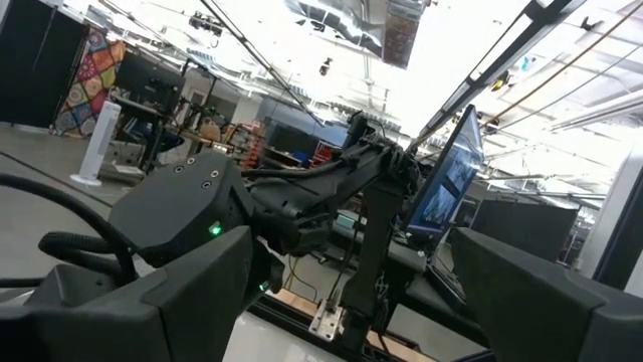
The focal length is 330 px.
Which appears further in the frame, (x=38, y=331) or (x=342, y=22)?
(x=342, y=22)

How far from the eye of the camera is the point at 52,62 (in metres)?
3.663

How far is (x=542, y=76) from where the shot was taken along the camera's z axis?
357.7 centimetres

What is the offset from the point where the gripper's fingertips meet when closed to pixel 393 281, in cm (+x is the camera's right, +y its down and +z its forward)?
(21.0, 29.0, 92.7)

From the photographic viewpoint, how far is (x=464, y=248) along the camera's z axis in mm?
98

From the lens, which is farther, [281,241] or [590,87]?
[590,87]

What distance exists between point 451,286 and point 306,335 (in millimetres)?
674

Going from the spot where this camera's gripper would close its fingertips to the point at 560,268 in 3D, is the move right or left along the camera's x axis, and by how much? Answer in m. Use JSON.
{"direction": "right", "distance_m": 0.044}

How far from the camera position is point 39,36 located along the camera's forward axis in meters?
3.519

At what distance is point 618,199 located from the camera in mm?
3218

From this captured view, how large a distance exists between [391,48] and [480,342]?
3.415 meters

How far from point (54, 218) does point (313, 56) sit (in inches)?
156.68

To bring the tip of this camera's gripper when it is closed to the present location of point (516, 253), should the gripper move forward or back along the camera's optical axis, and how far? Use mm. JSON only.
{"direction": "back", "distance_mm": 27}

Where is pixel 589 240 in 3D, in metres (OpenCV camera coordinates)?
(2.724, 0.584, 3.311)

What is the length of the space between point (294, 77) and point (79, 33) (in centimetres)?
282.1

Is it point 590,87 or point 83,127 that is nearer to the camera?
point 590,87

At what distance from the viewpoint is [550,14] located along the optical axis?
1710 millimetres

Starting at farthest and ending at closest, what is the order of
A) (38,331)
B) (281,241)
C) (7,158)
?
(7,158)
(281,241)
(38,331)

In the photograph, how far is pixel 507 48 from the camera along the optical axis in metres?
2.170

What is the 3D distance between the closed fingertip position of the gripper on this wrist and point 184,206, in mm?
117

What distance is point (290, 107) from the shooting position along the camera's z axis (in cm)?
541.7

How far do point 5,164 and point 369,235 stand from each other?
12.507ft

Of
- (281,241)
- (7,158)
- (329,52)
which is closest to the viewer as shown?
(281,241)

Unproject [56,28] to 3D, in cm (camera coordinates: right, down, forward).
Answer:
(-299.2, -173.5, 360.2)

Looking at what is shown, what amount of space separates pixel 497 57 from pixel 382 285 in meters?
2.349

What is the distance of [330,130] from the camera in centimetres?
537.2

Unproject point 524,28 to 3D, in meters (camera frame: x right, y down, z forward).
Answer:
(1.190, -0.921, 1.911)
